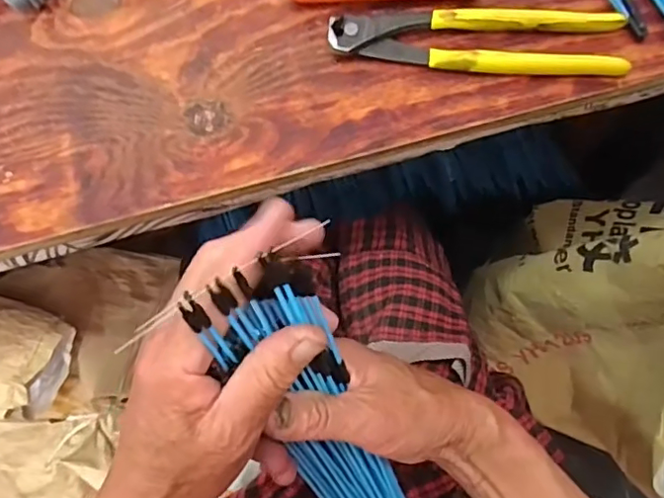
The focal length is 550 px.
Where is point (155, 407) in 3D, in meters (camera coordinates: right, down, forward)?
(-0.075, 0.068, 0.248)

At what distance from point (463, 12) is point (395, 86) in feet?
0.232

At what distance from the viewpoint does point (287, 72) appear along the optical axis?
1.319 feet

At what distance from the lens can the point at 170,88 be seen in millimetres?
409

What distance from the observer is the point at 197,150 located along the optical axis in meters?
0.390

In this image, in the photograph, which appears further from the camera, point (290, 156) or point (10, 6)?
point (10, 6)

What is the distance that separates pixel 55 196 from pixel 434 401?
283 mm

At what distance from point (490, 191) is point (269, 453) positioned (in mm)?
747

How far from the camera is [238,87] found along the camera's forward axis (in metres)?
0.403

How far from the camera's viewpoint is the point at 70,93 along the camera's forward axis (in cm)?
42.0

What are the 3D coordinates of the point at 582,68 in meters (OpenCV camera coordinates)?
(0.171, -0.123, 0.362)

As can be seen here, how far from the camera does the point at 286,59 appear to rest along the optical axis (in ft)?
1.333

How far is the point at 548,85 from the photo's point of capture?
1.221 feet

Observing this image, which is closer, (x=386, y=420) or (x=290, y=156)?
(x=386, y=420)

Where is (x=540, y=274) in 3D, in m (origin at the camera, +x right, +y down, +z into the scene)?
(0.280, 0.034, 0.719)

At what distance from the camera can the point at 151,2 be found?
0.438m

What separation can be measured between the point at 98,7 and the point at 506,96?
0.315 metres

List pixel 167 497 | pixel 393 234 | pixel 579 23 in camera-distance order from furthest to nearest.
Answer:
pixel 393 234, pixel 579 23, pixel 167 497

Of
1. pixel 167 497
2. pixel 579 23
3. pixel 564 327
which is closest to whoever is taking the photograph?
pixel 167 497

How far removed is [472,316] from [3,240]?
26.70 inches

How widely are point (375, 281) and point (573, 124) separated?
60.3 cm

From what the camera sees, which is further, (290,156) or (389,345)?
(389,345)

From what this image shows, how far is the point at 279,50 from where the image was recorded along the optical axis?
409 mm
